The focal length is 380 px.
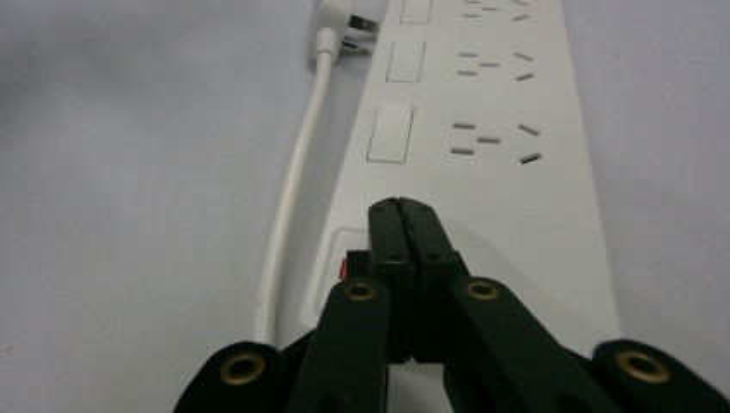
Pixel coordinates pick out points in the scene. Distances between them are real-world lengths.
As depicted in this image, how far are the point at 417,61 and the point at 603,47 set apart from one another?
11.1 centimetres

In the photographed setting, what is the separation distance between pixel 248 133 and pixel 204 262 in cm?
6.9

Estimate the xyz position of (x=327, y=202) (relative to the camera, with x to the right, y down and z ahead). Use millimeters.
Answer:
(-15, -2, 155)

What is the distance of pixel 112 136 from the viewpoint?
19.0cm

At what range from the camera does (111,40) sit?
0.242 metres

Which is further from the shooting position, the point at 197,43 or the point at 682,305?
the point at 197,43

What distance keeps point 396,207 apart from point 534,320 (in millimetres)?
46

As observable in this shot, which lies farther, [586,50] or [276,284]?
[586,50]

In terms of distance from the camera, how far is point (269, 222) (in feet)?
0.499

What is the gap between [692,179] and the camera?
0.146m

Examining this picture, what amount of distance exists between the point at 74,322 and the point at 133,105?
0.120 metres

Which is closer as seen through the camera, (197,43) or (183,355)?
(183,355)

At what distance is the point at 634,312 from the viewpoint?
0.393 feet

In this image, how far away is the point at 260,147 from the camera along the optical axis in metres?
0.177

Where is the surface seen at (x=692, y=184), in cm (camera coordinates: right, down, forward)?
(12.8, -0.8, 14.4)

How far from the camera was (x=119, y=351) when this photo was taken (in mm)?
127

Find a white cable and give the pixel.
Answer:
(288,198)

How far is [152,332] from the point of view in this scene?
130mm
